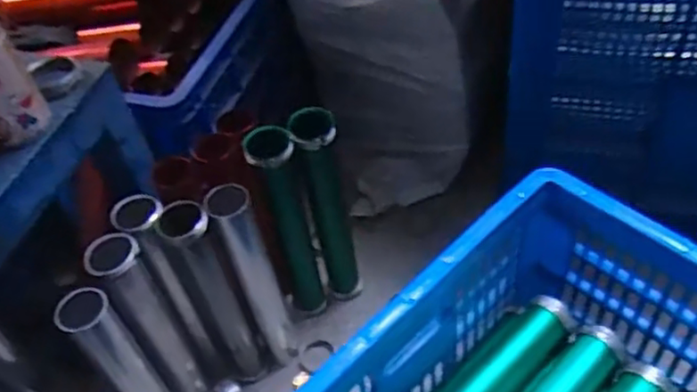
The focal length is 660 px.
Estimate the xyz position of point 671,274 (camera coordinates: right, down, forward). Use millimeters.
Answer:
(315, 77, 641)

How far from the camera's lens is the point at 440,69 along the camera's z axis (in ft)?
3.395

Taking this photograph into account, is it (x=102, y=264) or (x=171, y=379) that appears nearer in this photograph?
(x=102, y=264)

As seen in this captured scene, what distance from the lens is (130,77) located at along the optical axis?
850 millimetres

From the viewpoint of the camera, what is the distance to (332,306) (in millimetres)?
1058

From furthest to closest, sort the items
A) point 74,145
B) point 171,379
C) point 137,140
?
point 171,379 > point 137,140 > point 74,145

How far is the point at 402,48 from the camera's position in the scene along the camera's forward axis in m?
1.021

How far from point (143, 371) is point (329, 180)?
14.01 inches

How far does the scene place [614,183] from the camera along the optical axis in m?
1.046

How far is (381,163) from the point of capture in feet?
3.910

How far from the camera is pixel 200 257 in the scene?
2.649 feet

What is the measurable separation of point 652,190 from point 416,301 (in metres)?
0.604

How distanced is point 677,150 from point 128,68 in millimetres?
790

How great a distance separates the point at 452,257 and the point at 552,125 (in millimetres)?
453

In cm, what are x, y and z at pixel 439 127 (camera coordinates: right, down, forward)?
(15.0, -11.2, 108.3)

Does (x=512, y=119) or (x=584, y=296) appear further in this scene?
(x=512, y=119)

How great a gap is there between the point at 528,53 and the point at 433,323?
445 mm

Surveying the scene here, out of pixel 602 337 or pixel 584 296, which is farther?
pixel 584 296

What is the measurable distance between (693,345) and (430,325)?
277mm

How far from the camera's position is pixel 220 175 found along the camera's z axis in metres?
0.819

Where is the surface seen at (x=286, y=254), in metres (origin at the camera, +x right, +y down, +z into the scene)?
(-0.089, 0.084, 0.945)

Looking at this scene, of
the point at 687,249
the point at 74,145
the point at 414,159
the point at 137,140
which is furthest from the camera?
the point at 414,159

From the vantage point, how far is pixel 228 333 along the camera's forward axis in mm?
932
